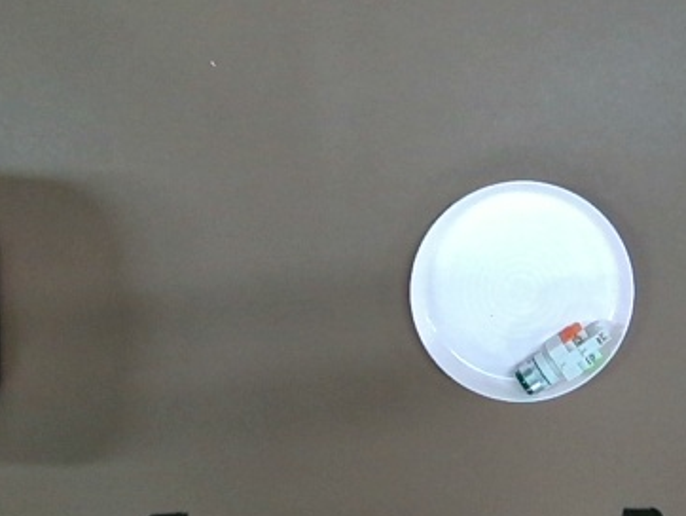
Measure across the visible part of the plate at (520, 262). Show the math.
True span: about 18.6 cm
Opposite edges: (410, 291), (633, 291)
Span in pixels = 633 - 410 = 223 px
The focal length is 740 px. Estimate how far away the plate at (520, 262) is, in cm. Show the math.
Distance from the camera = focal length * true span / span in pixels = 740 * 18.6 / 223 = 61.7 cm
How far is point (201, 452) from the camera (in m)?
0.649
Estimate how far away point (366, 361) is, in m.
0.635
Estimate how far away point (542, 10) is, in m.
0.597
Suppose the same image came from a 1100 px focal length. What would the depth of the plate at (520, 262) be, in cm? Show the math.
Distance from the camera = focal length * true span / span in pixels = 1100 * 18.6 / 223 = 91.7 cm
